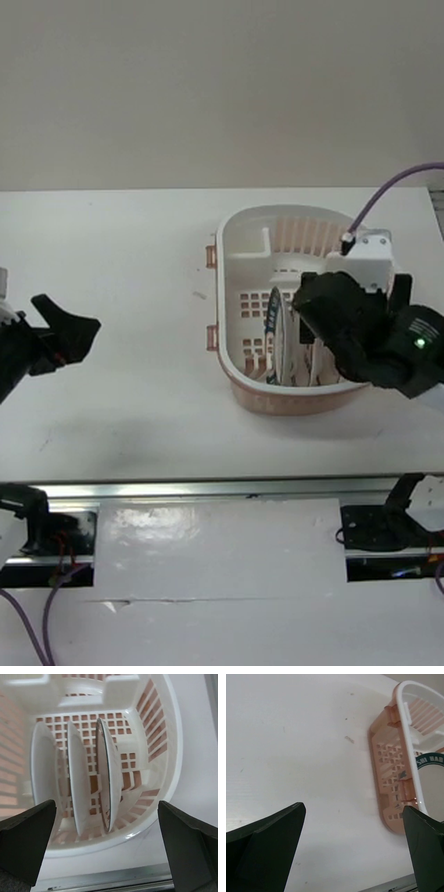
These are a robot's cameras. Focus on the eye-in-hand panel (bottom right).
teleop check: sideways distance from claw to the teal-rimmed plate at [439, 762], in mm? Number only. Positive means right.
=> 191
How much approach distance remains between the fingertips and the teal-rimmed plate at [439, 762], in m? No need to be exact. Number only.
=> 0.24
